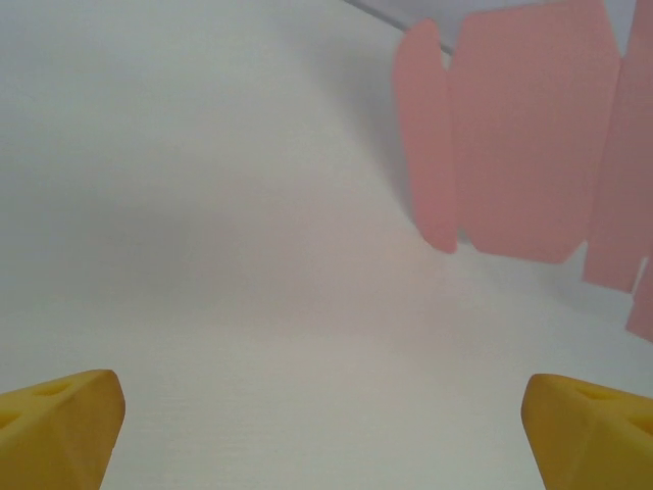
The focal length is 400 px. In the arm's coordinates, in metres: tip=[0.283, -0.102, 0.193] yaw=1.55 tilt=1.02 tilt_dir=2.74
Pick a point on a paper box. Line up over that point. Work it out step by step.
Paper box: at (531, 133)
Going straight down, the gripper lands at: (174, 419)
Error right in the picture ≈ 0.198 m
Error up in the picture ≈ 0.198 m
Picture right, in the arm's axes = (cos(yaw), sin(yaw)) = (cos(1.55), sin(1.55)) = (0.021, 1.000)
Picture up, in the arm's axes = (-sin(yaw), cos(yaw)) = (-1.000, 0.021)
Move = error right * picture right + error up * picture up = 0.198 * (0.021, 1.000) + 0.198 * (-1.000, 0.021) = (-0.194, 0.202) m
Target = tip + move = (0.283, -0.102) + (-0.194, 0.202) = (0.089, 0.100) m
Length of the move = sqrt((-0.194)^2 + 0.202^2) = 0.280 m
Lined up before moving (within 0.02 m)? 0.280 >= 0.02, so no
